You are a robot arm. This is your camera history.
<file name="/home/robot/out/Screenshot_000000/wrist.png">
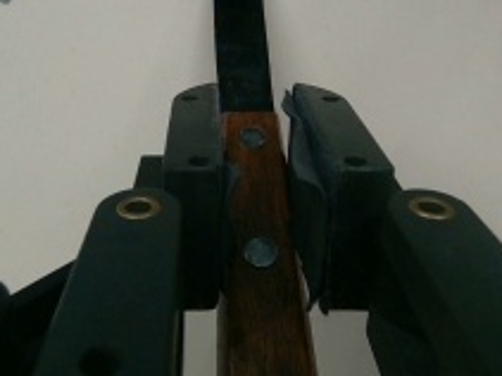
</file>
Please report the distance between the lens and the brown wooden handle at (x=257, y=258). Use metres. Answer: 0.091
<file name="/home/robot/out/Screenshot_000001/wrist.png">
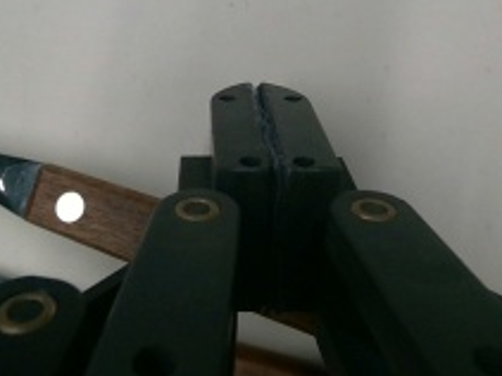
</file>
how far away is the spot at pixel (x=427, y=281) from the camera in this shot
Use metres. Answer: 0.062
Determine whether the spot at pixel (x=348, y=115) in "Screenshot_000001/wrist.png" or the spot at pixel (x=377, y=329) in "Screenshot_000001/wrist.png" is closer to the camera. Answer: spot at pixel (x=377, y=329) in "Screenshot_000001/wrist.png"
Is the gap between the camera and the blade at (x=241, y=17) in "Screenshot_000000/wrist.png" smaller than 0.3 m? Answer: yes
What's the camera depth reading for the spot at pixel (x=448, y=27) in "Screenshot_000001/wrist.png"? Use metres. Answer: 0.105
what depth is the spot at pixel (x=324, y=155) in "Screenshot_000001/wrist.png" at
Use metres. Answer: 0.080
